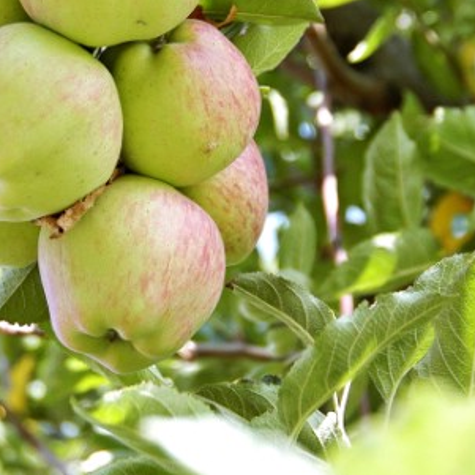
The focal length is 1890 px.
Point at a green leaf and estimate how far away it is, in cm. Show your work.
Pixel: (362, 341)
Endpoints: (280, 407), (467, 261)
Apparent span = sqrt((467 - 280)^2 + (407 - 261)^2) = 237 px
Actual span: about 7.9 cm
Distance from the camera = focal length * actual span / apparent span = 1890 * 7.9 / 237 = 63.0 cm
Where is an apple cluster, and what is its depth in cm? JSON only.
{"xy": [82, 103], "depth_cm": 61.4}
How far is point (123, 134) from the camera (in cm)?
64.3
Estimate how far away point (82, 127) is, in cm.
61.1
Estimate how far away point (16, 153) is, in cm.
60.6
